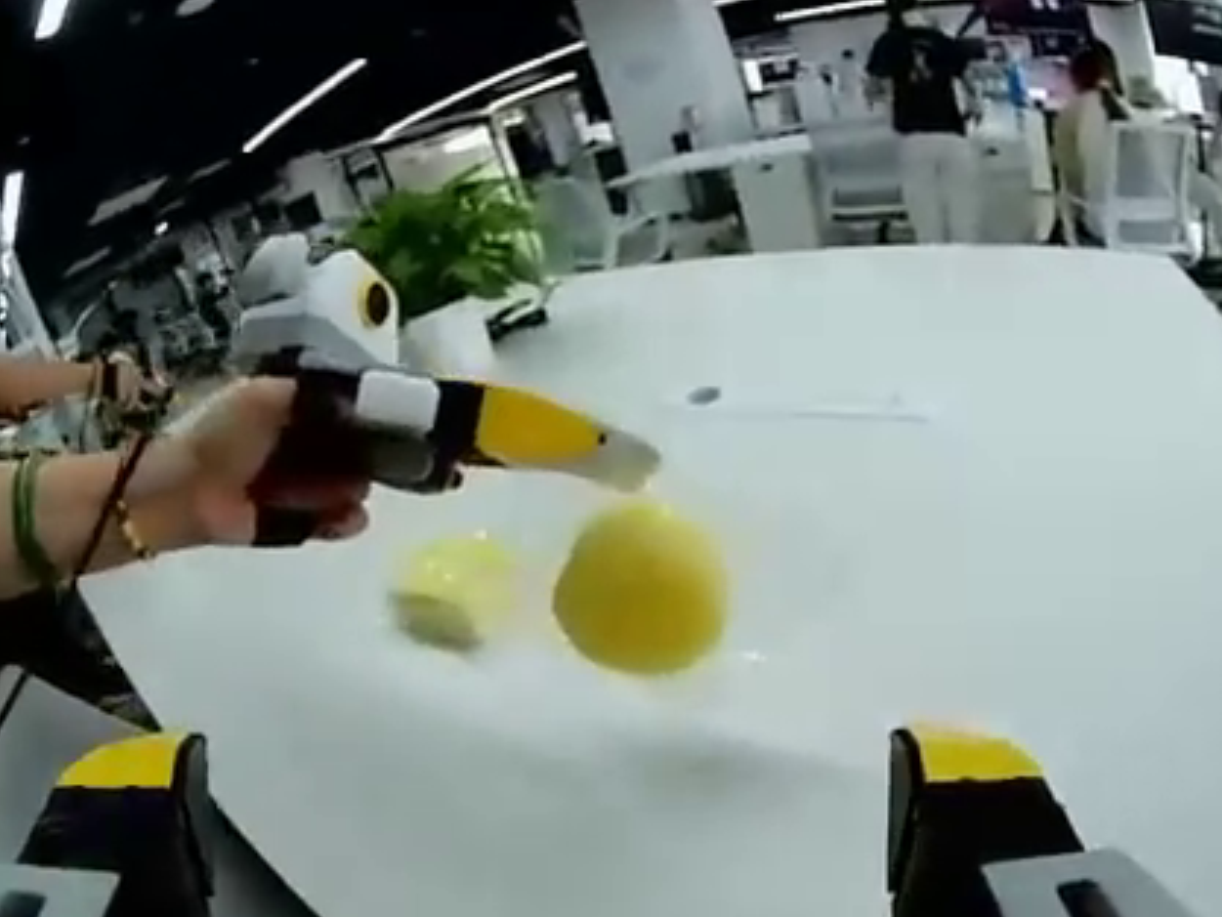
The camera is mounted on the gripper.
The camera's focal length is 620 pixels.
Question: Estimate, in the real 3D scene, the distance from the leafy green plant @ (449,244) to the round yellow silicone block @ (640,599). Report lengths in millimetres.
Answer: Estimated: 743 mm.

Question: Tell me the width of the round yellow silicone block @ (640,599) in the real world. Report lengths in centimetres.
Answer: Approximately 7.2 cm.

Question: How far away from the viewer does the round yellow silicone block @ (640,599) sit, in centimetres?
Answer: Roughly 24.5 cm from the viewpoint.

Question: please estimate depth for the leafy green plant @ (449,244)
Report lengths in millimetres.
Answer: I'd estimate 855 mm.

